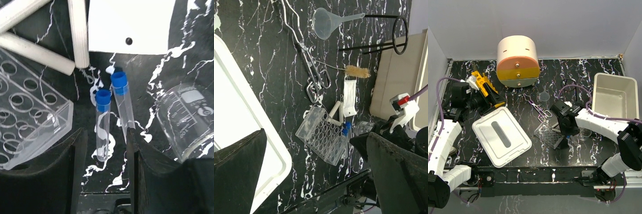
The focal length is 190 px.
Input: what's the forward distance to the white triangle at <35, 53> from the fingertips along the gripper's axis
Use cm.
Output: It's 3.5 centimeters.
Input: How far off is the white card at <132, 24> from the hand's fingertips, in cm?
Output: The gap is 8.0 centimeters.
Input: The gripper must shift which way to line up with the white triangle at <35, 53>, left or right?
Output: Left, judging by the image.
